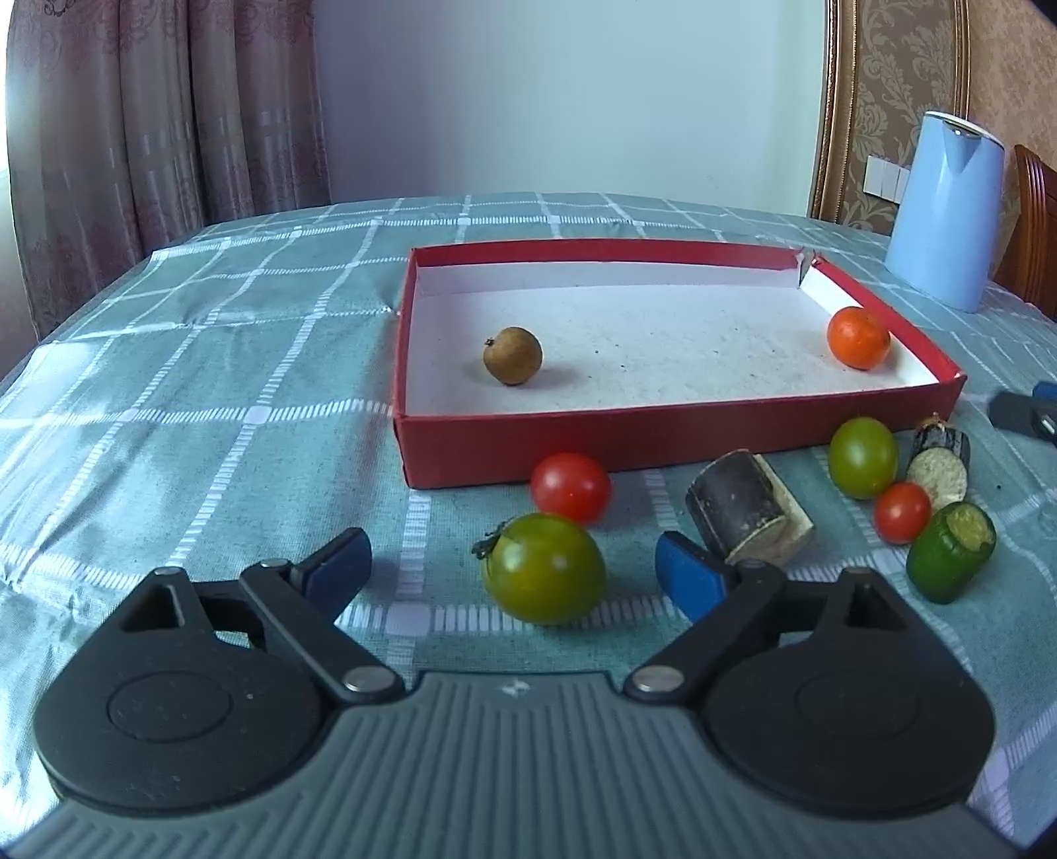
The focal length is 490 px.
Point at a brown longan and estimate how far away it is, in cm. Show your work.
Position in the image: (512, 355)
Endpoints: (489, 373), (537, 339)
Size in the image = √((537 − 489)² + (373 − 339)²) = 59 px
True size ≈ 2.7 cm
Depth = focal length × true size / size in the image = 490 × 2.7 / 59 = 22.4 cm
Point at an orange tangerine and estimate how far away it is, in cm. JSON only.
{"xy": [857, 337], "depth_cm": 24.6}
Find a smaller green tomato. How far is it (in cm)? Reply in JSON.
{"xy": [863, 456], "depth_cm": 16.1}
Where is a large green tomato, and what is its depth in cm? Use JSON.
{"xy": [544, 577], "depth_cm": 12.6}
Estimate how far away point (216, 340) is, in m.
0.28
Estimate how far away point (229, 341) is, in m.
0.28
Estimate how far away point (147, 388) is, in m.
0.23
